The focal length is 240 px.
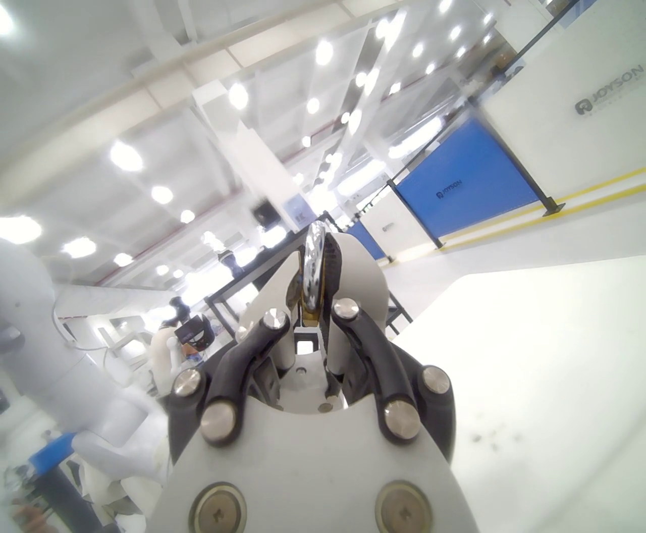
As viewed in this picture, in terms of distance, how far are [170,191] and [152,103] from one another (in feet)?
5.594

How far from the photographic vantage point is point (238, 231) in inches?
218.14

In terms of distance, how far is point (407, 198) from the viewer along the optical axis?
325.0 cm

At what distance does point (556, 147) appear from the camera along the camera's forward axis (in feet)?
5.398

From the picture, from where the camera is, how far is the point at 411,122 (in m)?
5.331

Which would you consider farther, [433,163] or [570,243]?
[433,163]

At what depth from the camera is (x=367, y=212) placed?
4073 millimetres

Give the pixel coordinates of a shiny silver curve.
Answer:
[312, 264]

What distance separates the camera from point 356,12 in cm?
251.3

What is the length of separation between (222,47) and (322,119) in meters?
2.201

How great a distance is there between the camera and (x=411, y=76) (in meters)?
4.240

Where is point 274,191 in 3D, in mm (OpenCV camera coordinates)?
(-539, -741, 2790)

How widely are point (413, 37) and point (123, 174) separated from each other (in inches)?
171.06

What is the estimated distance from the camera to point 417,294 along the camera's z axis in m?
2.550

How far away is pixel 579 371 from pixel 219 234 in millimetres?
5675

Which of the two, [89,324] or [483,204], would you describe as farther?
[89,324]

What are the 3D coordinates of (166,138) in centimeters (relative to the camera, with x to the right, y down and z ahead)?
(-185.4, -140.9, 282.9)

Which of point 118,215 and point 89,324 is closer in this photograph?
point 118,215
